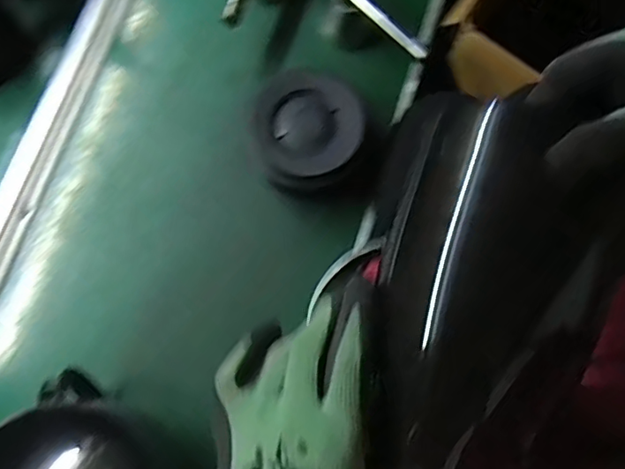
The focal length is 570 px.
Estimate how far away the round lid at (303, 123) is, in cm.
54.8
